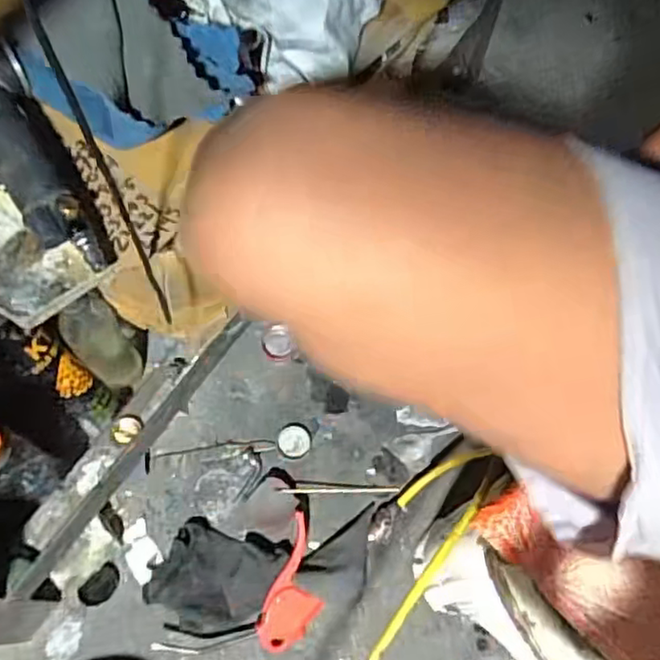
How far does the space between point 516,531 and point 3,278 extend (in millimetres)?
391

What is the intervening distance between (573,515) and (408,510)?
0.323 meters

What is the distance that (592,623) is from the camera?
16.48 inches

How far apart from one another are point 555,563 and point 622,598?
4.7cm

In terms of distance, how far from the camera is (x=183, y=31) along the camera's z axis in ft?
1.382

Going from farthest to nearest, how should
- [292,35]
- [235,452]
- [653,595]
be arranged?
[235,452]
[292,35]
[653,595]

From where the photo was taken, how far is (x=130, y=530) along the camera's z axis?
26.76 inches

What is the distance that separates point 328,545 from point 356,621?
0.082 metres

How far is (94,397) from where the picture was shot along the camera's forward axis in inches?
26.60

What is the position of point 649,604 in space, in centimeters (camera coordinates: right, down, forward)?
(21.4, 18.4, 42.0)

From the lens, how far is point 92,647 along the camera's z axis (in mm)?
634

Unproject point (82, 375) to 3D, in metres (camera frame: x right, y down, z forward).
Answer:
(-0.262, 0.048, 0.661)

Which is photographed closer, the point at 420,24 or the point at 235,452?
the point at 420,24

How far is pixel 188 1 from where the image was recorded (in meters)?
0.462

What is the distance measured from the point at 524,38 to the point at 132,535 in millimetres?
928

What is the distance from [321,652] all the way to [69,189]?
0.507 metres

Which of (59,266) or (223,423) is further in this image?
(223,423)

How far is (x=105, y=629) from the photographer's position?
640 millimetres

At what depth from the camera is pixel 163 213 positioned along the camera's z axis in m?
0.450

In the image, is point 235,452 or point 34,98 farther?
point 235,452

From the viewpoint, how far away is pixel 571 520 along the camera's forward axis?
1.284ft

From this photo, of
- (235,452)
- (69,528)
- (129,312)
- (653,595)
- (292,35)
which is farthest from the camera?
(235,452)

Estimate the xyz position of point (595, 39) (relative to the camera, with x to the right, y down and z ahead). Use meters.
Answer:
(0.421, -0.461, 0.975)
